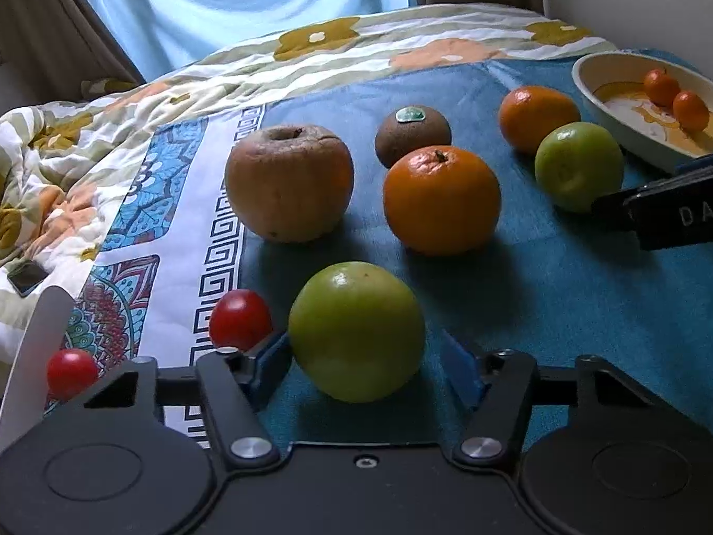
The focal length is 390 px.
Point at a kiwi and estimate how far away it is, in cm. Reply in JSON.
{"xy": [409, 128], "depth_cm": 23.9}
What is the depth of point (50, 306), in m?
0.188
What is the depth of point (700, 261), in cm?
16.9
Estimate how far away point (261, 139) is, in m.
0.208
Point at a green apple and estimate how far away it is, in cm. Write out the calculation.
Location: (357, 324)
Endpoints: (314, 275), (401, 386)
Span in the image = sqrt((401 - 314)^2 + (386 - 275)^2) = 141 px
Real span: about 5.2 cm
Depth = focal length * real span / span in the image = 390 * 5.2 / 141 = 14.4 cm
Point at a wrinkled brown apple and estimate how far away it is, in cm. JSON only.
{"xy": [287, 175], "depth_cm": 19.3}
